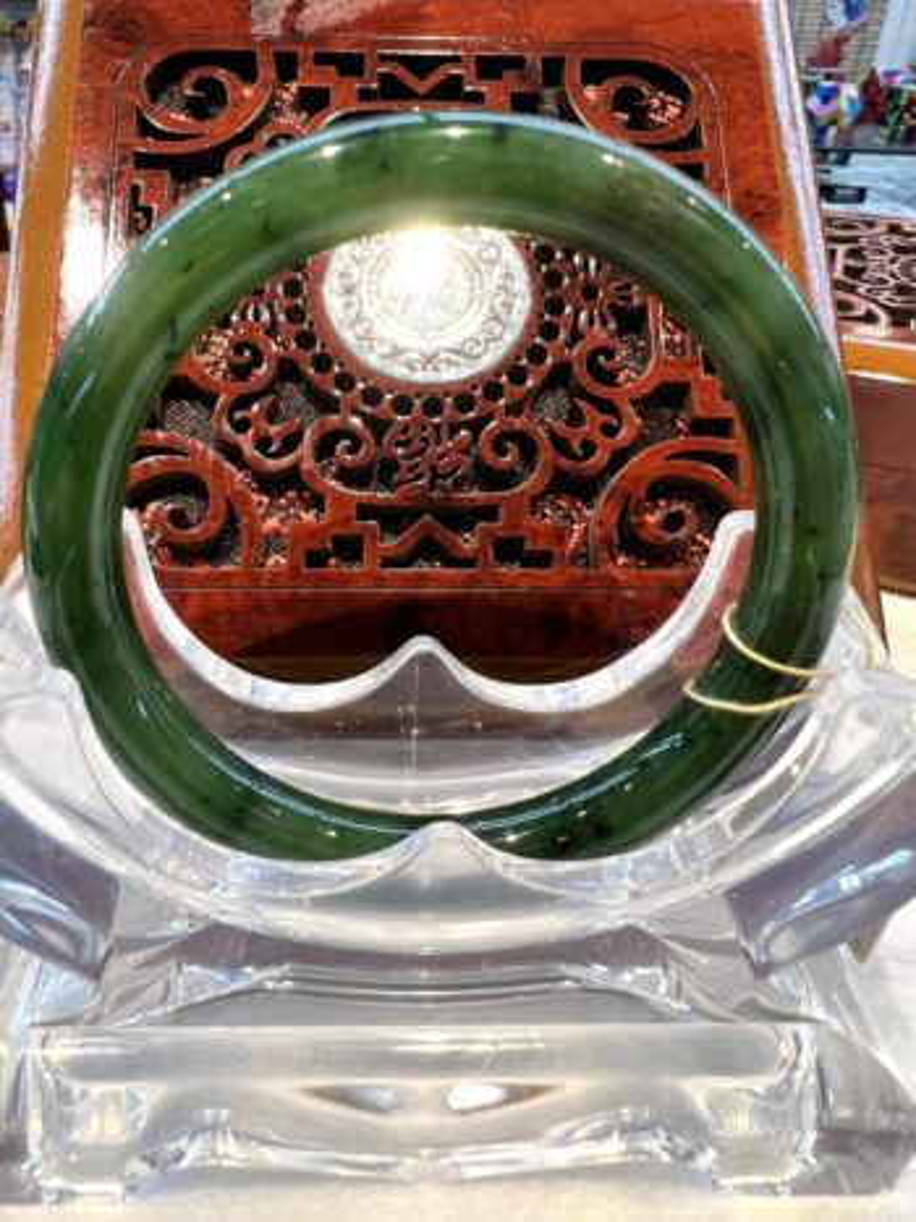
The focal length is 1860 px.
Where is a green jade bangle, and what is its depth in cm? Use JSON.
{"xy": [386, 200], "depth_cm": 16.4}
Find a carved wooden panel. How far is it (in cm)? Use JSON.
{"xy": [438, 433], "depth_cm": 22.0}
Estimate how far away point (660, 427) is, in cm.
22.3
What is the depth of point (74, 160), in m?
0.22
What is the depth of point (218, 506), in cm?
21.5
